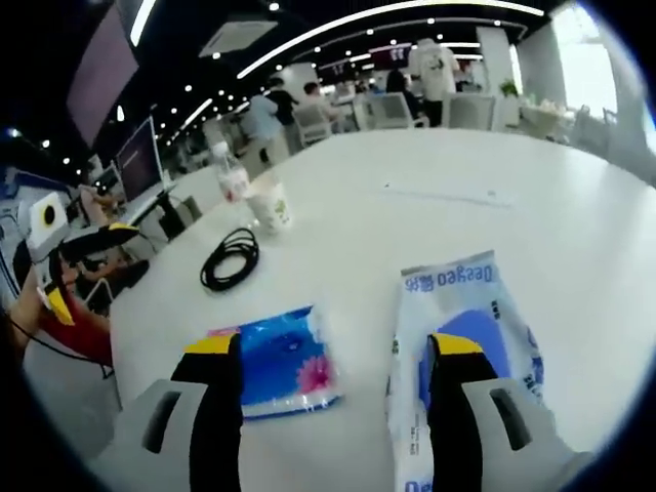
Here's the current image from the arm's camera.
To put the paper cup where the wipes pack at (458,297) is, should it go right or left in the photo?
Right
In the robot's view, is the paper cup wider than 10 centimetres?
No
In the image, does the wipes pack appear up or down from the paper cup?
Down
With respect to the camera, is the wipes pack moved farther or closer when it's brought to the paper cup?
Farther
